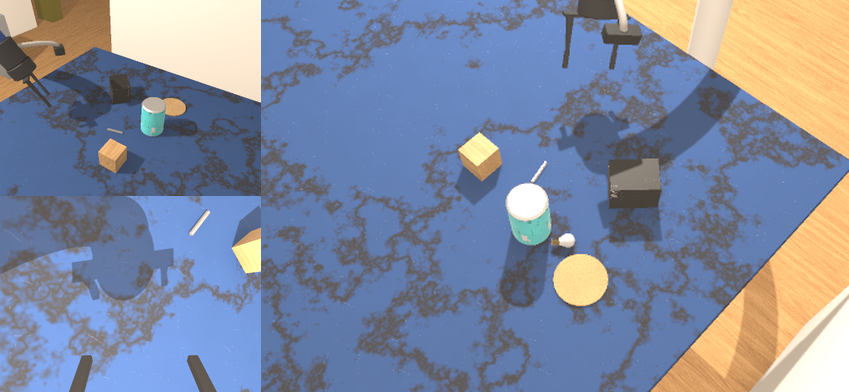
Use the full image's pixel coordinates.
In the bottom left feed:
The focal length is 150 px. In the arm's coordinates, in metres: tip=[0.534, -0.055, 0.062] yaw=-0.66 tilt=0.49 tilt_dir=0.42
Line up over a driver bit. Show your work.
Driver bit: pixel (199, 223)
Going straight down, the gripper lands at: (122, 334)
Offset right in the picture ~ 0.128 m
Offset up in the picture ~ 0.176 m
Picture right, in the arm's axes = (cos(yaw), sin(yaw)) = (cos(-0.66), sin(-0.66)) = (0.790, -0.613)
Picture up, in the arm's axes = (-sin(yaw), cos(yaw)) = (0.613, 0.790)
Move = offset right * picture right + offset up * picture up = 0.128 * (0.790, -0.613) + 0.176 * (0.613, 0.790) = (0.209, 0.061) m
Target = tip + move = (0.534, -0.055) + (0.209, 0.061) = (0.743, 0.006) m
Length of the move = sqrt(0.209**2 + 0.061**2) = 0.218 m
Lined up to begin with (within 0.02 m)? 0.218 >= 0.02, so no
